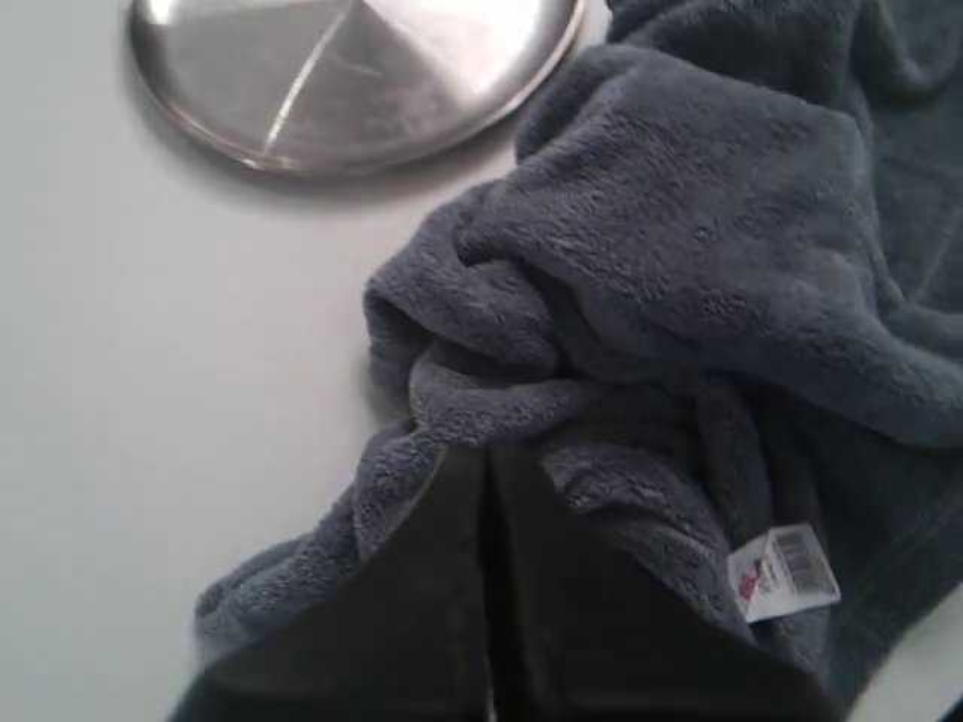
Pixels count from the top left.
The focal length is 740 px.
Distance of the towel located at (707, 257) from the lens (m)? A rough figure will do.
About 0.27 m
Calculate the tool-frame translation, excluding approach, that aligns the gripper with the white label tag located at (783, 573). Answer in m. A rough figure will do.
Right 0.11 m; down 0.12 m
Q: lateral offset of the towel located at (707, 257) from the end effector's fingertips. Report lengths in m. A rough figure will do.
Right 0.08 m
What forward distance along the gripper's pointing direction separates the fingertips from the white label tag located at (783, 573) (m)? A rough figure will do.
About 0.13 m
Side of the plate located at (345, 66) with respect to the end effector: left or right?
Left
